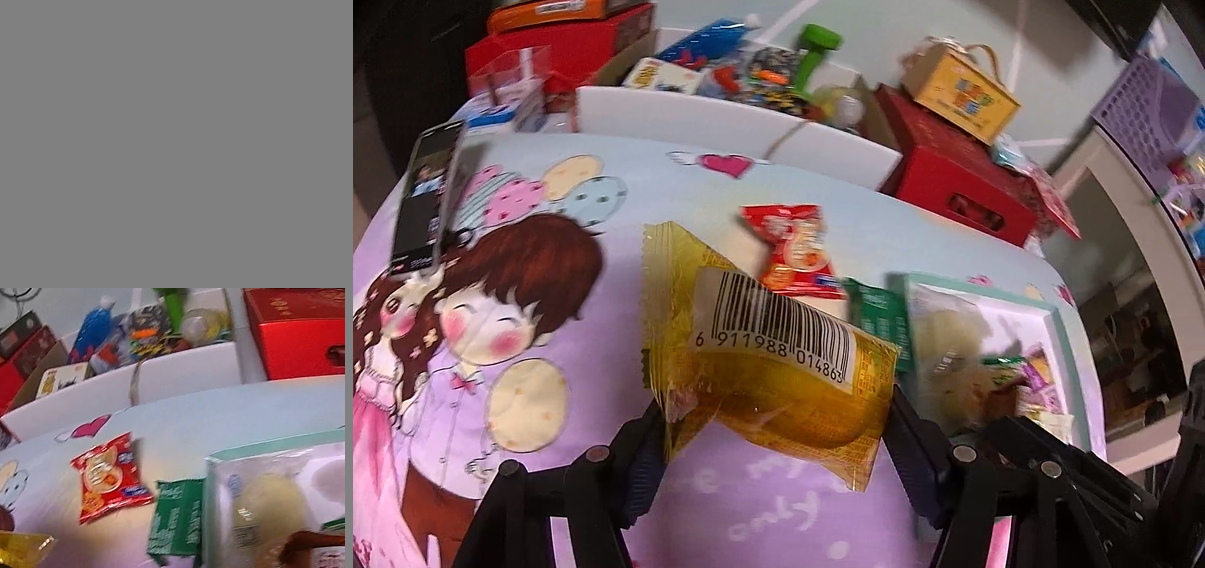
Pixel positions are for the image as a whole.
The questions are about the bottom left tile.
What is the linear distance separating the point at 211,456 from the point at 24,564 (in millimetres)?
173

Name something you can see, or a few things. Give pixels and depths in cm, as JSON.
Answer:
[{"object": "green packet", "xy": [177, 521], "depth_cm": 22.4}, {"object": "red packet", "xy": [109, 477], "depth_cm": 27.2}]

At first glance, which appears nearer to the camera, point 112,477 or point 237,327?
point 112,477

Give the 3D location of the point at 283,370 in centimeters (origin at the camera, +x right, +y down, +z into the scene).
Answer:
(15.5, -9.2, 41.2)

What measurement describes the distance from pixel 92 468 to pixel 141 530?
0.073 meters

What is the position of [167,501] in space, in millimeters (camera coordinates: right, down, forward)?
(-4, 61, 242)

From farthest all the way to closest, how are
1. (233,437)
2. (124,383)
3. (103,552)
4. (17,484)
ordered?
(124,383) → (17,484) → (233,437) → (103,552)

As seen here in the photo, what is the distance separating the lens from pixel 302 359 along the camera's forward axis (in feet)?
1.315

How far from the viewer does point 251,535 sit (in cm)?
18.1

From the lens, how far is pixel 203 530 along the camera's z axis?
0.687ft

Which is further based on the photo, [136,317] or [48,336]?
[48,336]

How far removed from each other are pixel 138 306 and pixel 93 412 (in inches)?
13.44

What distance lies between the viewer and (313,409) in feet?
1.006

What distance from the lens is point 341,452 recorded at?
24.1 cm

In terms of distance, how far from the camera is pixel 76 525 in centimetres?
28.5

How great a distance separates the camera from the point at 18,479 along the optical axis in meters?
0.384

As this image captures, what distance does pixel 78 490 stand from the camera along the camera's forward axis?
0.321 m

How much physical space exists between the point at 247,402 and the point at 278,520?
0.627ft
